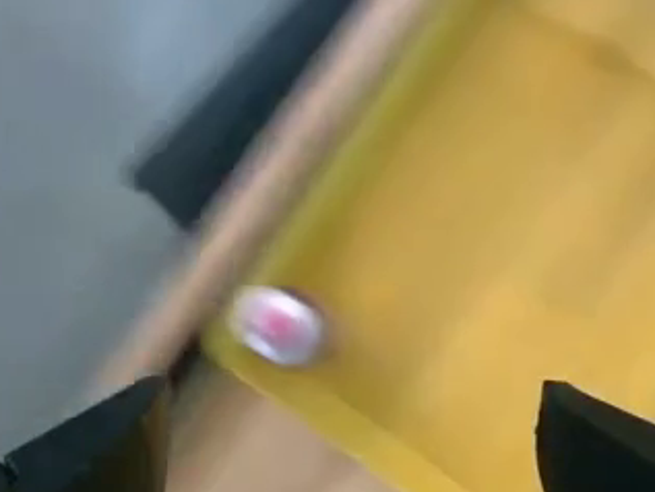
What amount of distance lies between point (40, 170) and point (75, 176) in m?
0.073

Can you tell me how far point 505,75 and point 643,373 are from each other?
0.568 feet

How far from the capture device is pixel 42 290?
4.017 ft

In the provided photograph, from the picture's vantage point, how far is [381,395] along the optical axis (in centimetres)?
35.9

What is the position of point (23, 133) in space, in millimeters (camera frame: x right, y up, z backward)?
(-579, 213, -1269)

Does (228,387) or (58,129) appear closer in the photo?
(228,387)

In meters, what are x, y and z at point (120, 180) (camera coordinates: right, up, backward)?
(-0.383, 0.119, -1.236)

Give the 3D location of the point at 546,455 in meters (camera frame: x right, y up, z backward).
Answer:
(0.033, -0.032, -0.100)

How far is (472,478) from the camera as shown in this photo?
34.6 cm

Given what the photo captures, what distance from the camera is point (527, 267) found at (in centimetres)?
35.9

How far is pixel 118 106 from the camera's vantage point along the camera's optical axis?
1257 mm

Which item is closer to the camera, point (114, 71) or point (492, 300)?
point (492, 300)

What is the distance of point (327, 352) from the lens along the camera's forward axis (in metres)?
0.366

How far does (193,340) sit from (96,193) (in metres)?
0.960

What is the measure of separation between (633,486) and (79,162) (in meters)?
1.287

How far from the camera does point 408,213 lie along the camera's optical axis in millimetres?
373

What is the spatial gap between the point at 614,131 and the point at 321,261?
0.556 ft

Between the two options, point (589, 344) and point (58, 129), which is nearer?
point (589, 344)

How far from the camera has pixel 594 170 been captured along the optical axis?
36.0cm

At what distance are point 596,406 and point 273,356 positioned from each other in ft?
0.774

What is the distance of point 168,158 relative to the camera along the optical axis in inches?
26.95
